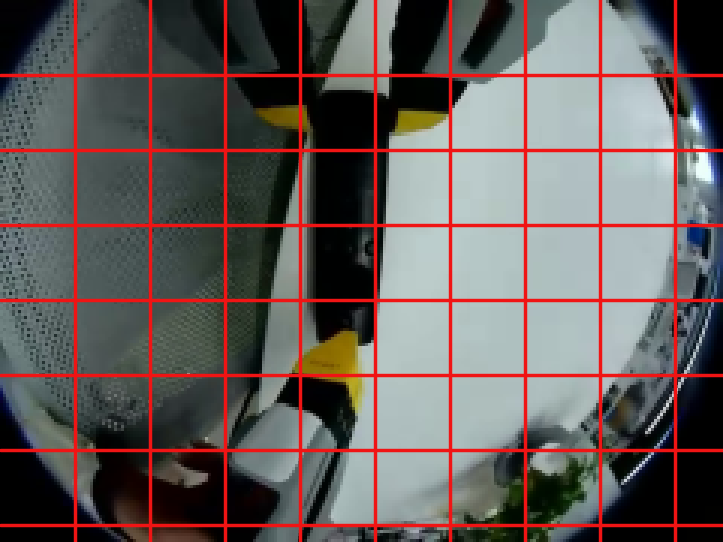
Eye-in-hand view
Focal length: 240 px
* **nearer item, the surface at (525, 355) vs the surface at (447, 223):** surface at (447, 223)
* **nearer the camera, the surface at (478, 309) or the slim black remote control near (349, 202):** slim black remote control near (349, 202)
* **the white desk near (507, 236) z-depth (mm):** 144
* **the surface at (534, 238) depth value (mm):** 146
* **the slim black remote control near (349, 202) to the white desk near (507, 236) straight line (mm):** 118
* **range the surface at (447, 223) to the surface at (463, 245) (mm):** 20
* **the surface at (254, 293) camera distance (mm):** 150
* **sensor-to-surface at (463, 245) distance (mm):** 144
